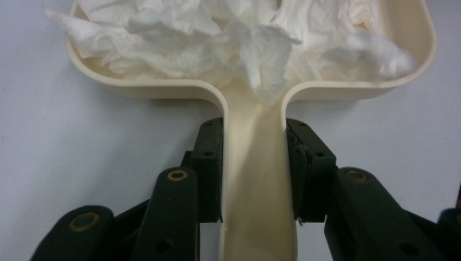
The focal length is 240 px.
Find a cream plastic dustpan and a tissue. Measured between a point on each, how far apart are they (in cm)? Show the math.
Cream plastic dustpan: at (258, 227), depth ≈ 8.4 cm
Tissue: at (266, 45), depth ≈ 11.0 cm
Difference across the image ≈ 7.5 cm
Depth difference = 11.0 − 8.4 = 2.6 cm
Distance = √(difference across the image² + depth difference²) = √(7.5² + 2.6²) = 7.9 cm
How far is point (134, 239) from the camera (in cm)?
6.2
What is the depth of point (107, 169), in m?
0.12
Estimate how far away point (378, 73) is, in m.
0.11
